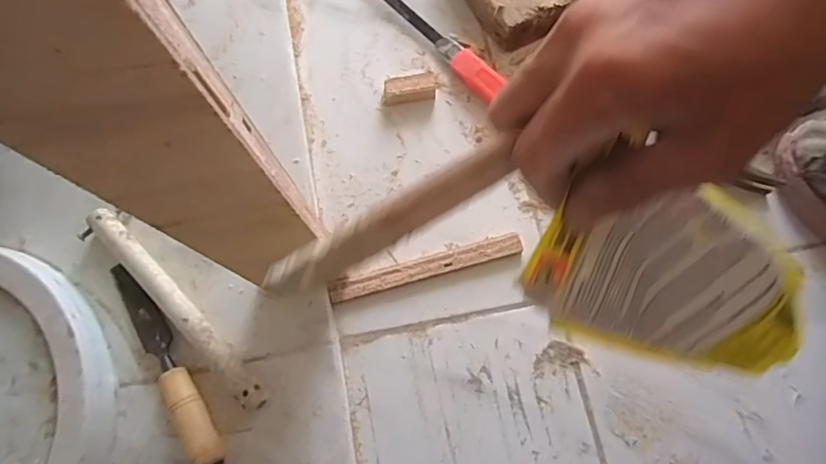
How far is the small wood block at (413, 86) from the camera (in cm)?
51.1
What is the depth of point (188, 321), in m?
0.419
